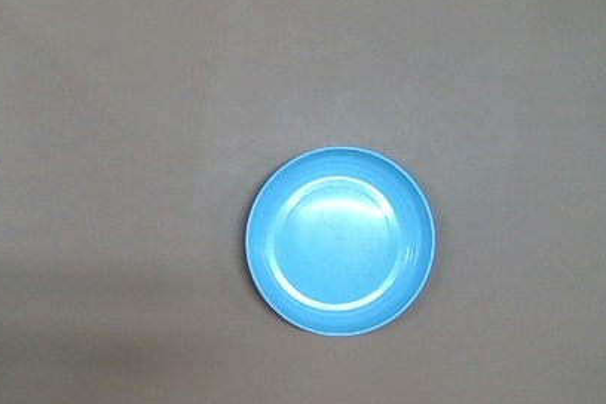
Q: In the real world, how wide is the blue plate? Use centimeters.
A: 19.5
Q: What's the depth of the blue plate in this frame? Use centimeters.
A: 61.5
